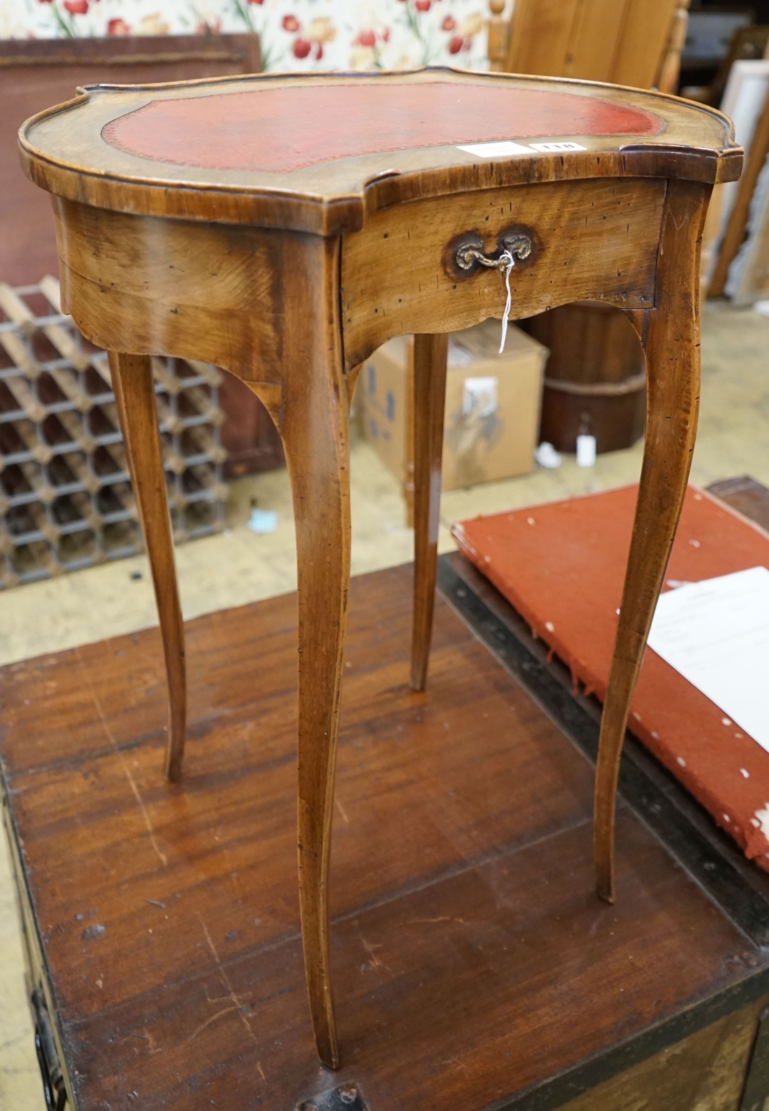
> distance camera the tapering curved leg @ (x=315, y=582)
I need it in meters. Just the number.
1.05
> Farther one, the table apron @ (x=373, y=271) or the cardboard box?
cardboard box
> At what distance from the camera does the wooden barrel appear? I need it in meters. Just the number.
2.80
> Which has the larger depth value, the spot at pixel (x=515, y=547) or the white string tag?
spot at pixel (x=515, y=547)
